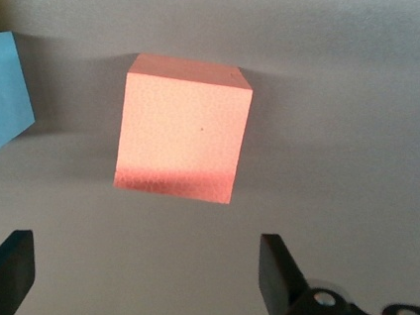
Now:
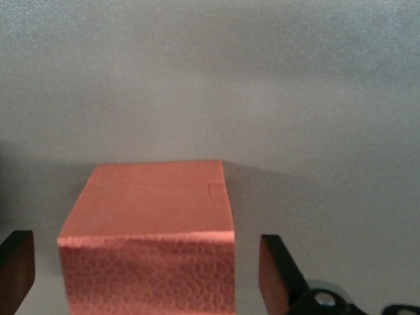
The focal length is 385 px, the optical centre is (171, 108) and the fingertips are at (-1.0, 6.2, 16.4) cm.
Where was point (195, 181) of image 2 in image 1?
[220, 70]
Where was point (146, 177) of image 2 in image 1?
[182, 63]
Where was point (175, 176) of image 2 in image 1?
[203, 66]
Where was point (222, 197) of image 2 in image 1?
[241, 79]
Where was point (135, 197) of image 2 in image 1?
[177, 68]
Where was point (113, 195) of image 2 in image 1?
[160, 65]
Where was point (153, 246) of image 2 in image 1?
[194, 91]
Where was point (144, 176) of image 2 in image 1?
[180, 62]
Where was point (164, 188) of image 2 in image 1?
[196, 69]
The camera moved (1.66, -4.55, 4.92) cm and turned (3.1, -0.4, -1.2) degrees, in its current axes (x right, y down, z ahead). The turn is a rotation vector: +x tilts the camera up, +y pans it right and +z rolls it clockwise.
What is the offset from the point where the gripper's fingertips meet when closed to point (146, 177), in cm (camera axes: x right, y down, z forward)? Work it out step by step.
Same point in image 1: (182, 63)
Lens distortion: small
With the camera's turn undone = (182, 63) rotated by (-3.1, 0.4, 1.2) degrees = (185, 84)
Parallax in y = 84 - 177 = -93 px
Pixels from centre = 84 - 108 = -24 px
Depth = (focal length * move down - pixels from centre * move ahead) / parallax = (385 * (-4.55) - (-24) * 4.92) / (-93) = (-1751.75 - (-118.08)) / (-93) = -1633.67 / (-93) = 17.6 cm
Right of the camera = (x - centre x) * depth / focal length = (146 - 171) * 17.6 / 385 = -1.1 cm
Down from the camera = (y - centre y) * depth / focal length = (177 - 108) * 17.6 / 385 = 3.2 cm
From the fingertips = (right, down, depth) - fingertips = (-1.1, 3.2, 17.6) - (-1.0, 6.2, 16.4) = (-0.1, -3.0, 1.2) cm
If I closed now, would that point be between the fingertips? no
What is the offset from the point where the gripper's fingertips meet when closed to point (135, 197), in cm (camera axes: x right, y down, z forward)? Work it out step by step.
Same point in image 1: (177, 68)
Lens distortion: small
With the camera's turn undone = (177, 68) rotated by (-3.1, 0.4, 1.2) degrees = (180, 89)
Parallax in y = 89 - 197 = -108 px
Pixels from centre = 89 - 108 = -19 px
Depth = (focal length * move down - pixels from centre * move ahead) / parallax = (385 * (-4.55) - (-19) * 4.92) / (-108) = (-1751.75 - (-93.48)) / (-108) = -1658.27 / (-108) = 15.4 cm
Right of the camera = (x - centre x) * depth / focal length = (135 - 171) * 15.4 / 385 = -1.4 cm
Down from the camera = (y - centre y) * depth / focal length = (197 - 108) * 15.4 / 385 = 3.6 cm
From the fingertips = (right, down, depth) - fingertips = (-1.4, 3.6, 15.4) - (-1.0, 6.2, 16.4) = (-0.4, -2.6, -1.0) cm
If I closed now, would that point be between the fingertips? no
